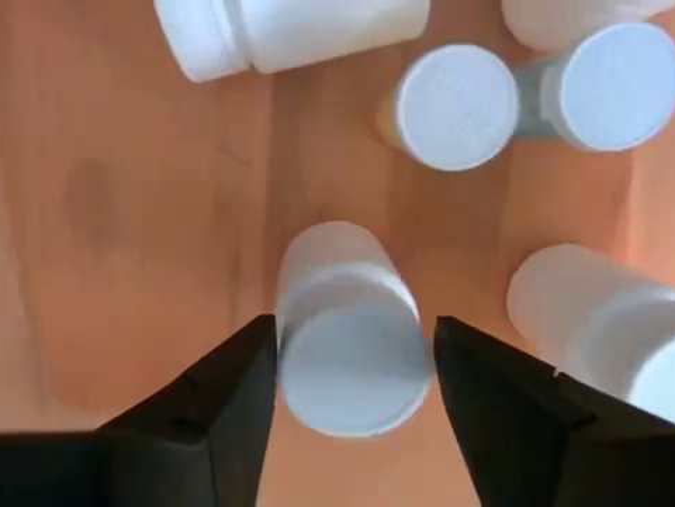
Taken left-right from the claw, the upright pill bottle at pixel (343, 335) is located 0.006m left.
